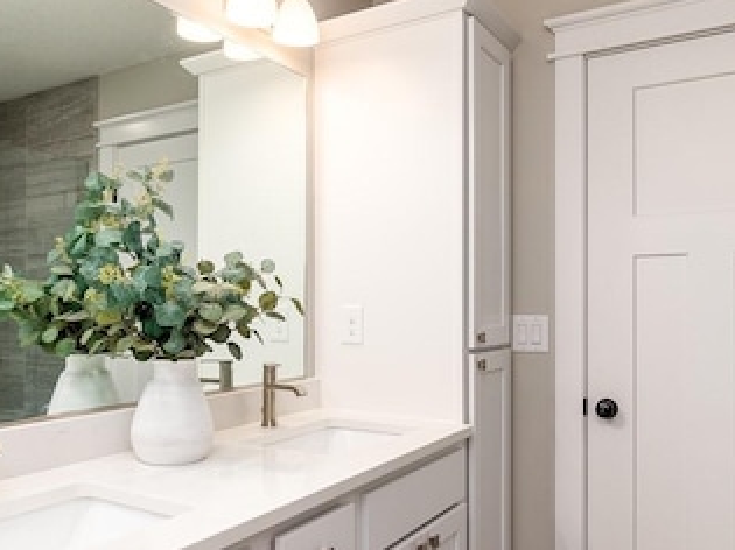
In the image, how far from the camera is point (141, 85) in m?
1.68

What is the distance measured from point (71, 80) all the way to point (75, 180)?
0.76ft

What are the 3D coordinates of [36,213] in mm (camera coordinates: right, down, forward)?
(-700, -128, 1419)

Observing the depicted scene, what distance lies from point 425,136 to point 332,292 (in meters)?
0.57

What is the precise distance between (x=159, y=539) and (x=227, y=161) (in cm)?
121

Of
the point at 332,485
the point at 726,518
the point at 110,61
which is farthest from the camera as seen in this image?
the point at 726,518

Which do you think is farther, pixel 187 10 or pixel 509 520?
pixel 509 520

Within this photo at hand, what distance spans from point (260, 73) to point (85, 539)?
55.1 inches

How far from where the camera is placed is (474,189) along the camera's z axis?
6.68 feet

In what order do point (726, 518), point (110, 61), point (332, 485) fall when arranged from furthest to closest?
point (726, 518) → point (110, 61) → point (332, 485)

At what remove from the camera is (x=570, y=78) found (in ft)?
7.39

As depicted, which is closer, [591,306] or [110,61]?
[110,61]

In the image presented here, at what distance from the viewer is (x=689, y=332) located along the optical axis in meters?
2.07

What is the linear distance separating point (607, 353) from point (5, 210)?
175 cm

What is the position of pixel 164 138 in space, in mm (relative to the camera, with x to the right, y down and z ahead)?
(-521, -346, 1737)

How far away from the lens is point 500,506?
2199 mm

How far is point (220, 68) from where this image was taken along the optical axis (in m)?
1.92

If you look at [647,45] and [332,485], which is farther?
[647,45]

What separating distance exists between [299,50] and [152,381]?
1.25 meters

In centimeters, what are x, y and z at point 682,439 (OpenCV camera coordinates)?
(95, 50, 206)

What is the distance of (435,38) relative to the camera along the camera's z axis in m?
2.06

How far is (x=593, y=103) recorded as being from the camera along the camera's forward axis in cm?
223

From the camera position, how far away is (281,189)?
83.6 inches
